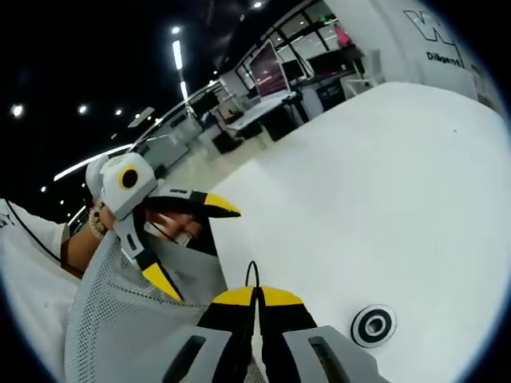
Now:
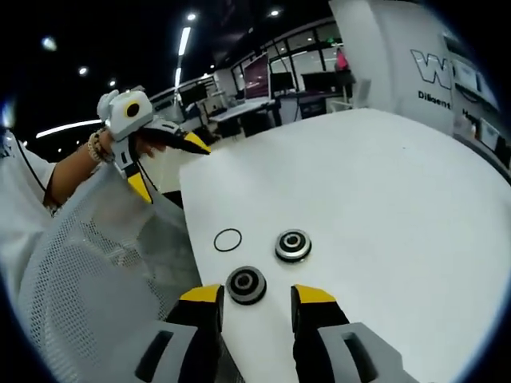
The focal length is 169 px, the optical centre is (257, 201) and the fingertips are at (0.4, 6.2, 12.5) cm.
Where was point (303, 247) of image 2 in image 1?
[389, 332]
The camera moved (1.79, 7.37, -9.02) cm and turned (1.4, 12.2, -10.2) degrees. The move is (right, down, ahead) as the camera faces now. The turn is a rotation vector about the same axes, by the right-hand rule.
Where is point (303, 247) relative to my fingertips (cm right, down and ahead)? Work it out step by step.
Match in image 1: (389, 332)
Lens distortion: too large to triangulate
Depth ~ 18.0 cm
Right of the camera ~ 5.1 cm
Down from the camera ~ 5.1 cm
From the fingertips = (right, down, depth) - fingertips = (5.1, 5.1, 18.0) - (0.4, 6.2, 12.5) = (4.7, -1.1, 5.5) cm
Would closing now pinch that exact spot? no
